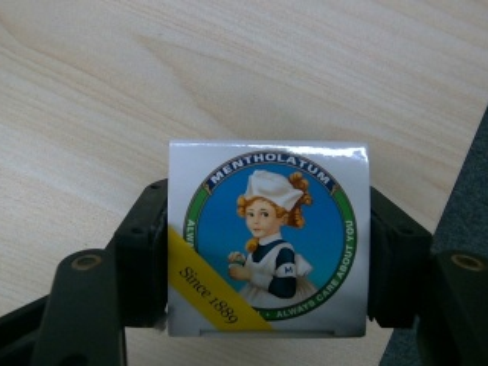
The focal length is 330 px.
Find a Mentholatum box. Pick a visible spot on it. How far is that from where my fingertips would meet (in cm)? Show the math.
Where the fingertips would meet: pixel (254, 202), depth ≈ 11.2 cm
Mentholatum box: pixel (270, 197), depth ≈ 7.7 cm
Ahead = object depth - fingertip depth = 7.7 - 11.2 = -3.5 cm
Right of the fingertips ≈ 0.1 cm
Down from the fingertips ≈ -0.3 cm
Total distance = √(ahead² + right² + down²) = √((-3.5)² + 0.1² + (-0.3)²) = 3.5 cm
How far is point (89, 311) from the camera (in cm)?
5.4
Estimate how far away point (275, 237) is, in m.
0.077
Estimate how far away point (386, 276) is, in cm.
7.3
